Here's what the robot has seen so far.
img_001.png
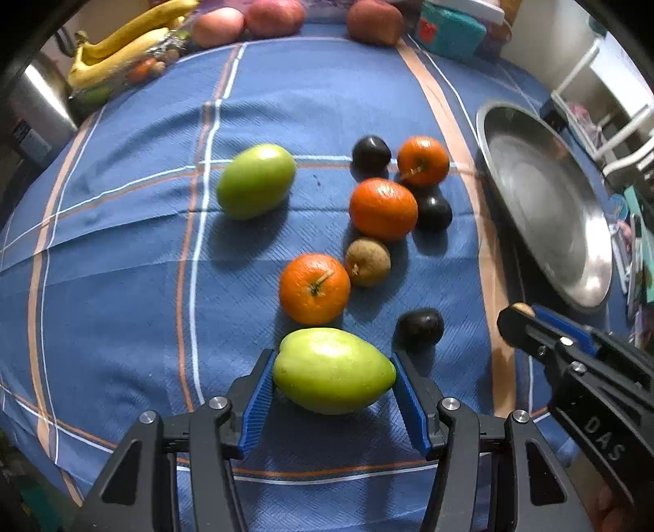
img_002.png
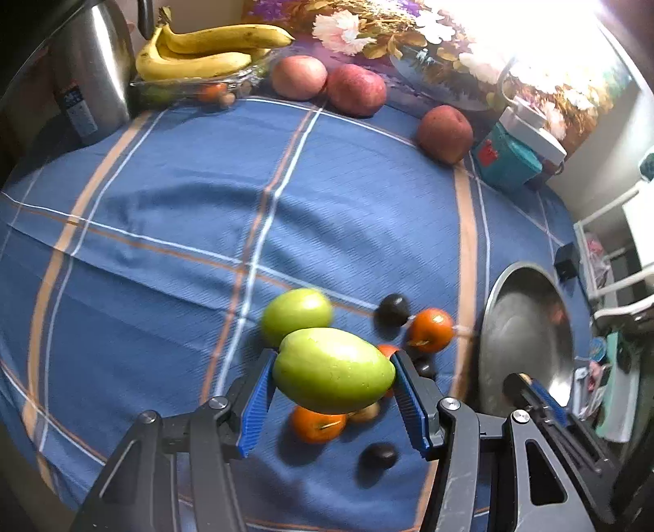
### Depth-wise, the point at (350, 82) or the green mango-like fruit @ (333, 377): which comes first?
The green mango-like fruit @ (333, 377).

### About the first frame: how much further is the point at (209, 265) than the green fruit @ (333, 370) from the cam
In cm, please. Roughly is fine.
Roughly 5 centimeters.

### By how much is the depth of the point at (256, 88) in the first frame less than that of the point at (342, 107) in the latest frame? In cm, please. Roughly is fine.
9 centimeters.

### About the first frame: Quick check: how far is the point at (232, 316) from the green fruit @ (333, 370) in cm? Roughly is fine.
Roughly 8 centimeters.

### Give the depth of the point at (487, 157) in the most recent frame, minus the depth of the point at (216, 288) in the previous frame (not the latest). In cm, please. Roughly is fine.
14 centimeters.

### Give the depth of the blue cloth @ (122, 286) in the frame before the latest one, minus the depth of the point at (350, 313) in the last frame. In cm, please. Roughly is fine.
-7 centimeters.

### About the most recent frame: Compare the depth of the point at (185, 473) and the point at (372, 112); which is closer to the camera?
The point at (185, 473).

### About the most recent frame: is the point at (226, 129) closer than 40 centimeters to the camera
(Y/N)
Y.

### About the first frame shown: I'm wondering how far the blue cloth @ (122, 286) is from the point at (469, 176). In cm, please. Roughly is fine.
Roughly 28 centimeters.

